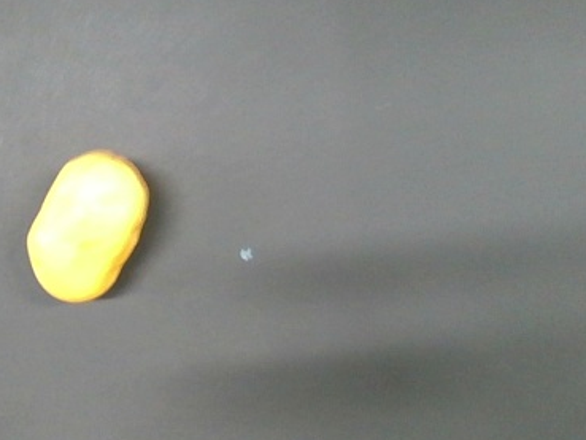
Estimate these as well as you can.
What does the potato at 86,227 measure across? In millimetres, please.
58 millimetres
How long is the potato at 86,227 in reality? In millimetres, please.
92 millimetres
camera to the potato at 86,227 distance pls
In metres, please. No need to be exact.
0.35 metres
